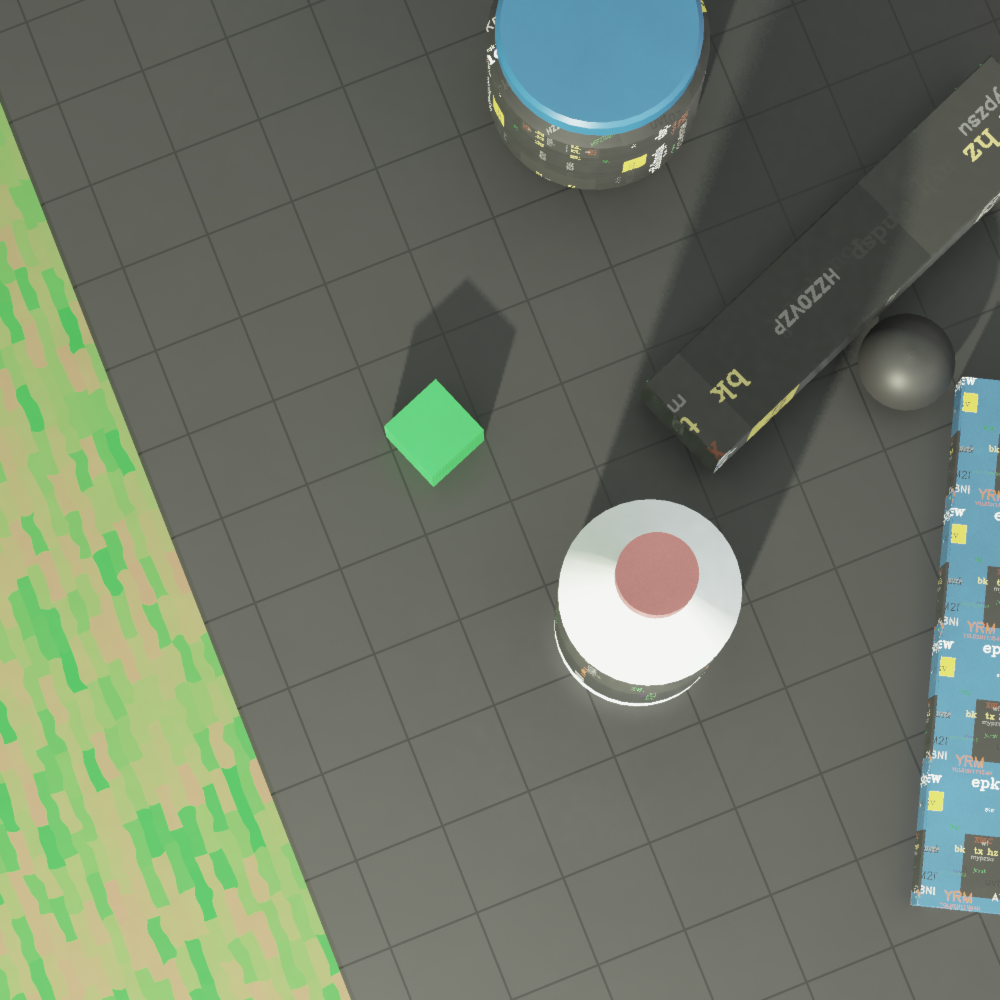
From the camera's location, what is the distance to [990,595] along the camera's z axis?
4.428 feet

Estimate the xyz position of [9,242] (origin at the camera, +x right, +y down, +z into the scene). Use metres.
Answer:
(-0.338, -0.178, 2.290)

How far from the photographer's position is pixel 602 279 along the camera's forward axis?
139.1cm

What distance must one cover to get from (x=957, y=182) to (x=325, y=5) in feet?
0.910

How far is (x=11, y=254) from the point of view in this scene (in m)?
2.289

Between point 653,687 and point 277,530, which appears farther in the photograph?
point 277,530

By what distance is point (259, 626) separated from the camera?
1372 mm

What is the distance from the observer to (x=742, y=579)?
1374mm

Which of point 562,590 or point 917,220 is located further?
point 917,220

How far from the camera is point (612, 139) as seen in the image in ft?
4.314

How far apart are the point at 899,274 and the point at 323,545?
26.2cm

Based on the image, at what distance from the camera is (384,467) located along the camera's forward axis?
1.380 metres

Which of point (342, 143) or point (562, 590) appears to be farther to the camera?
point (342, 143)

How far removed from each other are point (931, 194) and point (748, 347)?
0.323ft

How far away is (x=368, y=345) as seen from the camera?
4.551 feet

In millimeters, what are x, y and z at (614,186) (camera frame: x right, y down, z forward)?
(48, -131, 1387)

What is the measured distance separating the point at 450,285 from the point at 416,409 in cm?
6.5
